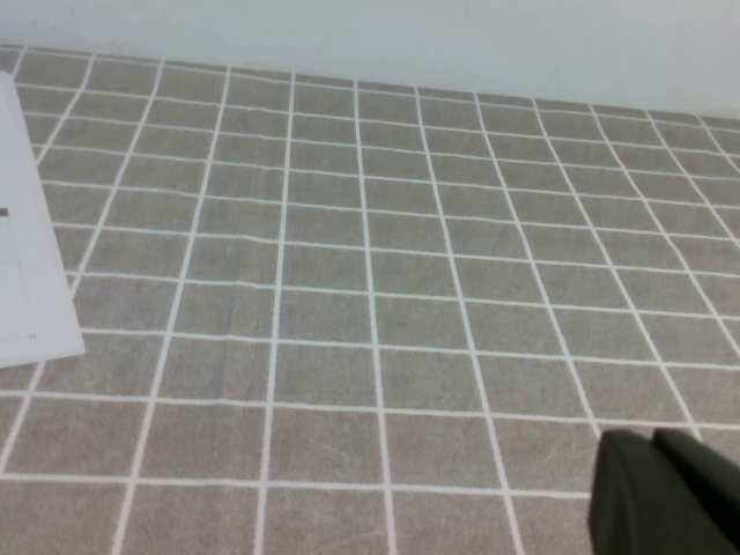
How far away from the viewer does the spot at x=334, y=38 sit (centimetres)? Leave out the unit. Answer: 53.9
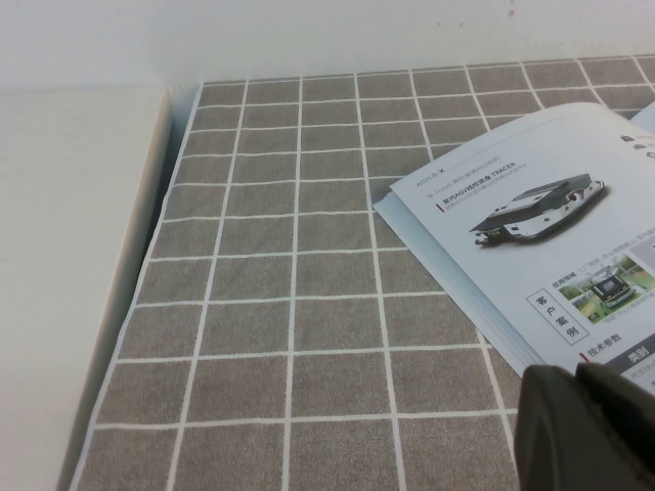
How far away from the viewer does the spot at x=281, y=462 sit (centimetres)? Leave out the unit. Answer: 26.9
